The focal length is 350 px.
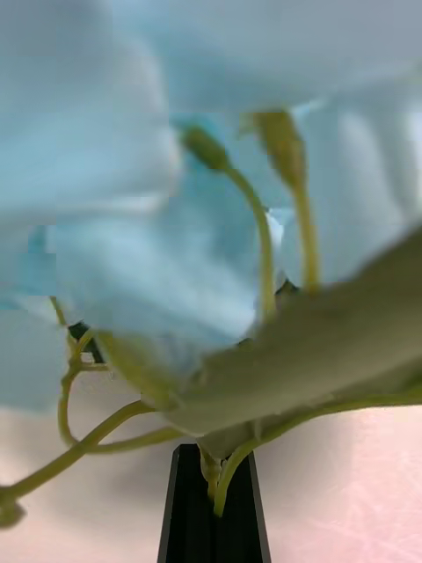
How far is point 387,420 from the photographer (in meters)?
0.101

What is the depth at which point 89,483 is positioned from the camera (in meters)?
0.109

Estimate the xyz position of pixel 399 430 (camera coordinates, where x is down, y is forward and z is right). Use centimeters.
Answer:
(4.4, 10.1, 5.7)

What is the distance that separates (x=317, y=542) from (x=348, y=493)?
0.017 m

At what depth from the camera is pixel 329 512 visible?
0.337ft

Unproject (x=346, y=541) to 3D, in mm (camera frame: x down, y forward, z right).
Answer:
(77, 102, 42)

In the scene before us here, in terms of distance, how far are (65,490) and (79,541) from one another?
0.65 inches

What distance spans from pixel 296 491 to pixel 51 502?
0.078 m

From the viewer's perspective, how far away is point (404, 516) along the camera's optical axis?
10.0 centimetres

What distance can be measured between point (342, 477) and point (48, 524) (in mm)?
94

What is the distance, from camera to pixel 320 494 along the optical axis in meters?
0.103

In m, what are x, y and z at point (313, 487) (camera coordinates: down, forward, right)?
(0.062, 0.103, 0.032)

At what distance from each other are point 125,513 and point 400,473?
0.278ft

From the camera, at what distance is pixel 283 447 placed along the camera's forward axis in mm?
102

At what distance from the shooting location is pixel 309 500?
0.339ft

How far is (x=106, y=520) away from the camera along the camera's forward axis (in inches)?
4.26

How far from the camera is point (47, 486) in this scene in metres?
0.111
